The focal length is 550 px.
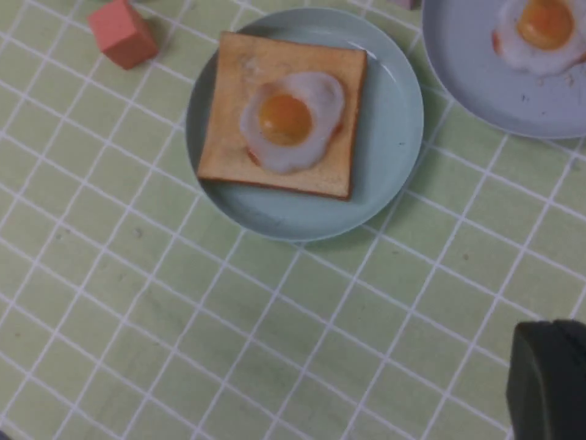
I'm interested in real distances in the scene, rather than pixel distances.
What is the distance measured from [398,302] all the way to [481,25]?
8.70 inches

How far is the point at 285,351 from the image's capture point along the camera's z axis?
1.360ft

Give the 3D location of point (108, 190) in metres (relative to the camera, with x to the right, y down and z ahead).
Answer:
(-0.153, -0.024, 0.476)

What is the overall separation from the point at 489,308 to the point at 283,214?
16.8 centimetres

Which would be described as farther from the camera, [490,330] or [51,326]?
[51,326]

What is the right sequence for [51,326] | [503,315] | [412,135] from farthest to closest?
[51,326]
[412,135]
[503,315]

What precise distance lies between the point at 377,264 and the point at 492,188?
102mm

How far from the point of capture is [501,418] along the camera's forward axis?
370 millimetres

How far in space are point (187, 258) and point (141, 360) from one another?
86 mm

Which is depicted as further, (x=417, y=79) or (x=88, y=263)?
(x=88, y=263)

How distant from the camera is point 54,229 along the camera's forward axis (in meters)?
0.482

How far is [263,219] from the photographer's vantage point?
17.07 inches

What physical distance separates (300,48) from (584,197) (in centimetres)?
23.6

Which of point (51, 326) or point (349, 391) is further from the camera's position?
point (51, 326)

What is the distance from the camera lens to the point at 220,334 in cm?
42.9

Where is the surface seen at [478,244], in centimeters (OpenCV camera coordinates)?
(13.5, 1.8, 39.5)

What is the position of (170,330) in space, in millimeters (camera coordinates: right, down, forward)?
(-96, 87, 440)

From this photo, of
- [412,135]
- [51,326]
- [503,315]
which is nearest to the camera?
[503,315]

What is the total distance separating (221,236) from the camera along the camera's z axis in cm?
44.4

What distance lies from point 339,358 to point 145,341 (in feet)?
0.507

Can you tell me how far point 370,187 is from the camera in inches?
16.44

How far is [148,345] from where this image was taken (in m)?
0.441

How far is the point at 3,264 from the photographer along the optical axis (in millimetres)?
486
